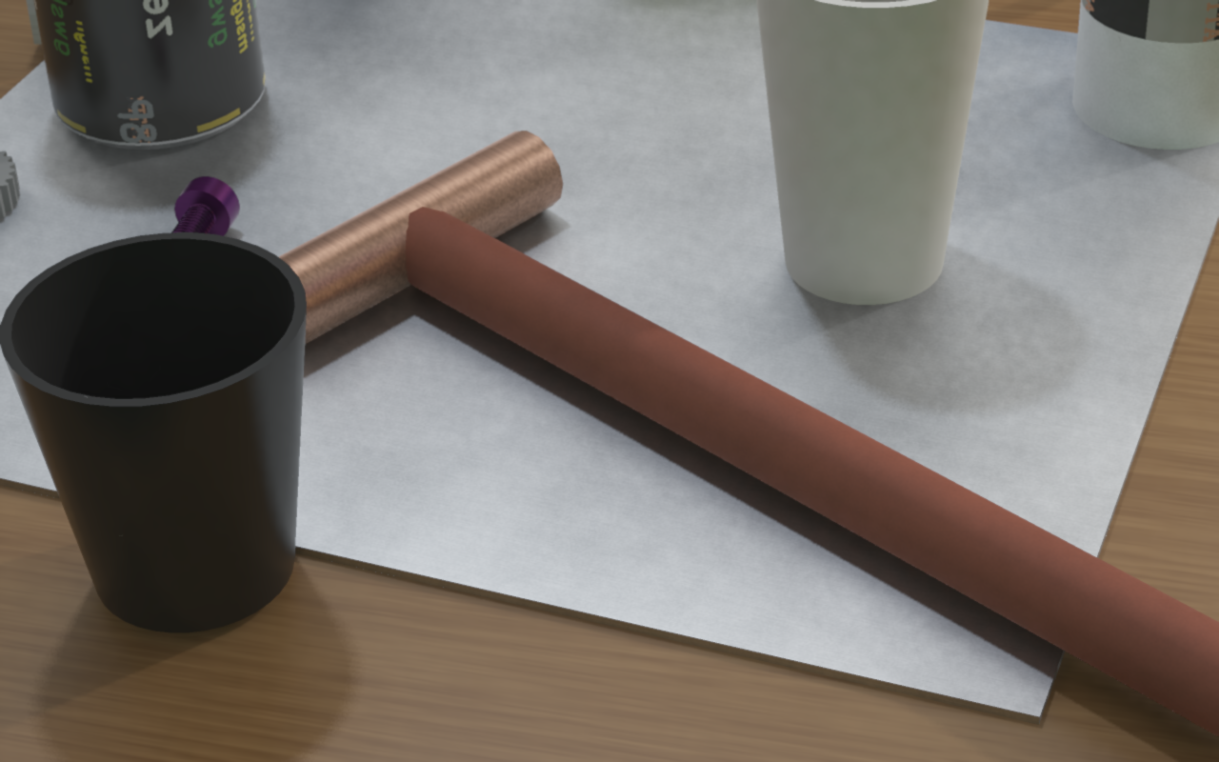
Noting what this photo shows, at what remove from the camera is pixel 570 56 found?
93.0 cm

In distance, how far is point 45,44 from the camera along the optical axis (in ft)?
2.889

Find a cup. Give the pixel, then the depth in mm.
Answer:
(179,463), 642 mm

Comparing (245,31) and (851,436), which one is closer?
(851,436)

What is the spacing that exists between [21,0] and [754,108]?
291 mm

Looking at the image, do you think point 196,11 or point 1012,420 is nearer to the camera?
point 1012,420

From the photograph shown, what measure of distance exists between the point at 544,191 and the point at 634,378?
11.3 centimetres

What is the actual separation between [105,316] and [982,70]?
35.7 cm

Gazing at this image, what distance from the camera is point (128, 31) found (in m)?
0.856

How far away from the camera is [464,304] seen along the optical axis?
0.784m

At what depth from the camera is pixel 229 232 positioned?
843mm

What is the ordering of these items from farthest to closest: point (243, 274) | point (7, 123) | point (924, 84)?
point (7, 123)
point (924, 84)
point (243, 274)

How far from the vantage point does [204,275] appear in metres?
0.691

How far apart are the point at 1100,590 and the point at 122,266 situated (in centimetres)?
26.7

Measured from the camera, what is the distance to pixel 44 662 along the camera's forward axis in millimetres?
682

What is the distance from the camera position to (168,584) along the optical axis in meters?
0.672

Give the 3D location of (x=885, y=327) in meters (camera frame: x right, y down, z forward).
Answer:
(0.083, -0.016, 0.788)

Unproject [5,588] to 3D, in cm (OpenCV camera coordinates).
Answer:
(-16.4, 5.6, 70.7)
